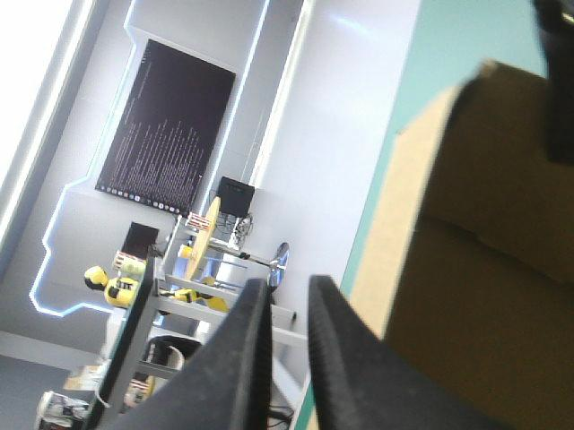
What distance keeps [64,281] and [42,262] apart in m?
0.37

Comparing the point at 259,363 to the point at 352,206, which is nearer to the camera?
the point at 259,363

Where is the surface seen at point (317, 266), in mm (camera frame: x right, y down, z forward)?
(246, 526, 3160)

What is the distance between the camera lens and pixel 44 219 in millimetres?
5877

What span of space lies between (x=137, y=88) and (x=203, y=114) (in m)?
0.88

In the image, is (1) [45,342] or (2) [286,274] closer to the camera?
(2) [286,274]

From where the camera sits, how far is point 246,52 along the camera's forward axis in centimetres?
585.9

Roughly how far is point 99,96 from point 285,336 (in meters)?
4.59

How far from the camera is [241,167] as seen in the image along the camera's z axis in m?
6.03

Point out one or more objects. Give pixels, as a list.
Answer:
- box wall (466, 251)

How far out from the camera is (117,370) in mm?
1924

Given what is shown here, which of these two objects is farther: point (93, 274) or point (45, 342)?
point (45, 342)

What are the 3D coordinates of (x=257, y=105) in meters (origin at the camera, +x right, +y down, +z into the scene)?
(-0.345, -1.187, 5.982)

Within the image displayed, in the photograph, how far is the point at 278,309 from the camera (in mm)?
3398

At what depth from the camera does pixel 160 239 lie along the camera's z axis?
6.15 metres

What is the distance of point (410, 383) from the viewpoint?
0.227 feet

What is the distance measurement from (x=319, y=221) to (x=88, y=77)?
12.994 ft

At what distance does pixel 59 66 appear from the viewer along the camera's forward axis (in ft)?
17.40
